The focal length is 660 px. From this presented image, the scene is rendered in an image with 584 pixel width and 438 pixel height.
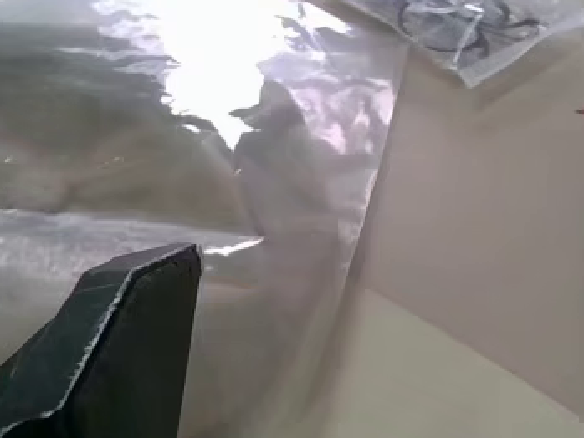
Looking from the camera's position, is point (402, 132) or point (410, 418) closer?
point (410, 418)

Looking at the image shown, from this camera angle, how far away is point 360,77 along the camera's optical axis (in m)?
0.394

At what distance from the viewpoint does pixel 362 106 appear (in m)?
0.372

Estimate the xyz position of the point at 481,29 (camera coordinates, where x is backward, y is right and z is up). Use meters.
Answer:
(-0.419, 0.122, 0.123)

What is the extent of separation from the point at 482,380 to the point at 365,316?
0.053 m

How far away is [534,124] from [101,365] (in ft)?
1.208

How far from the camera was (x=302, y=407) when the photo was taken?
0.233m

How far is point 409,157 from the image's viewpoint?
34.7 centimetres

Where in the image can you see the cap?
(32,136)

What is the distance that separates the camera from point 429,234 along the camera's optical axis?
30.7 centimetres

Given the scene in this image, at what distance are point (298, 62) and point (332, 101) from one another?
37mm

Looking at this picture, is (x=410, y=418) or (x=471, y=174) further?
(x=471, y=174)

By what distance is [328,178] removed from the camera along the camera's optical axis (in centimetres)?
31.8

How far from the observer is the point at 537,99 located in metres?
0.408

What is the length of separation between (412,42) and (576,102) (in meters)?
0.113

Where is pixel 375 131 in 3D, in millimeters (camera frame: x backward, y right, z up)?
(-357, 46, 48)

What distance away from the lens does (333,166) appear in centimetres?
32.6
